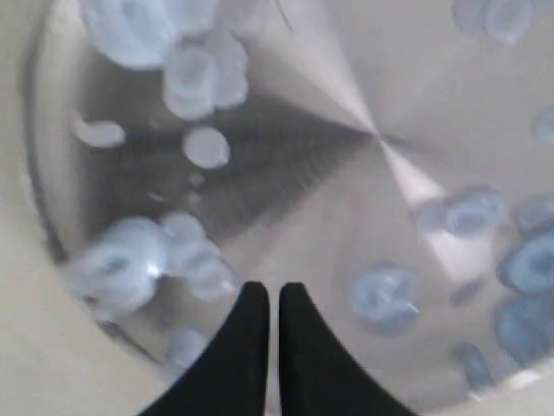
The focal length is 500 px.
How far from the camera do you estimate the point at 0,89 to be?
156 mm

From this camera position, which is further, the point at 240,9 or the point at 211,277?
the point at 211,277

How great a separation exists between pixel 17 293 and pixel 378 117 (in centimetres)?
13.5

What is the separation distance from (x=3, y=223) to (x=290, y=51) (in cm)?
10.9

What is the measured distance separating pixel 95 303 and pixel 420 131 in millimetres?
120

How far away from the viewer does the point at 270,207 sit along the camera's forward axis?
0.169 meters

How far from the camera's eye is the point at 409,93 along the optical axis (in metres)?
0.159

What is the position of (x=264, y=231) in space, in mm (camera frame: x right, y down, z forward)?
(-4, 8, 171)

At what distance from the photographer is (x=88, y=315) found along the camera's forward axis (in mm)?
179

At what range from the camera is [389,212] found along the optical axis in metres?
0.170

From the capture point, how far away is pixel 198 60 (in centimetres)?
15.5

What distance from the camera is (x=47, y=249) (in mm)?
171

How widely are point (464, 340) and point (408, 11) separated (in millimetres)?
112

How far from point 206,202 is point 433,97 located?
0.267ft

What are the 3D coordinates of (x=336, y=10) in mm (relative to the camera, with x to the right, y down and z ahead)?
(18, -60, 151)

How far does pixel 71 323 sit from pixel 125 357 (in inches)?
0.87

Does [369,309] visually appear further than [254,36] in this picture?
Yes

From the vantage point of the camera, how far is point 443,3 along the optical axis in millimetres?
151

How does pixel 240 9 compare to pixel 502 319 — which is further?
pixel 502 319

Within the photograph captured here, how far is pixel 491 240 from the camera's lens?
17.2 cm

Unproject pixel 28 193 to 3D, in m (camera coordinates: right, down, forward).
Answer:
(-0.081, -0.005, 0.165)
